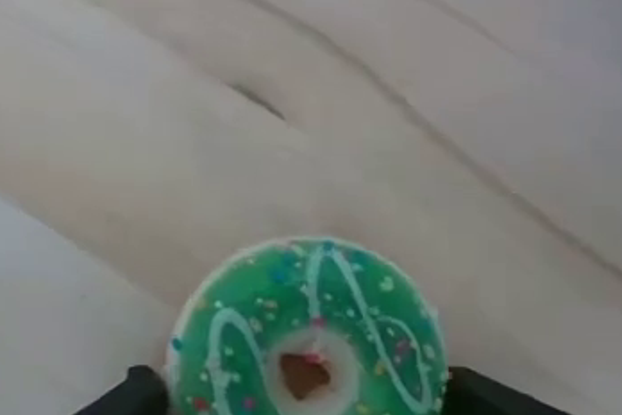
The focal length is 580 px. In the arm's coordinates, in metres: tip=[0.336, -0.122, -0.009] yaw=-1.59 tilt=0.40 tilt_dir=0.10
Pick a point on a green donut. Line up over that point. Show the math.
Green donut: at (306, 380)
Where the gripper would land: (306, 388)
Gap right in the picture ≈ -0.001 m
Gap up in the picture ≈ 0.003 m
Picture right, in the arm's axes = (cos(yaw), sin(yaw)) = (cos(-1.59), sin(-1.59)) = (-0.019, -1.000)
Picture up, in the arm's axes = (-sin(yaw), cos(yaw)) = (1.000, -0.019)
Move = gap right * picture right + gap up * picture up = -0.001 * (-0.019, -1.000) + 0.003 * (1.000, -0.019) = (0.003, 0.001) m
Goal = tip + move = (0.336, -0.122) + (0.003, 0.001) = (0.339, -0.121) m
Distance to move = sqrt(0.003^2 + 0.001^2) = 0.003 m
Lined up already (within 0.02 m)? 0.003 < 0.02, so yes
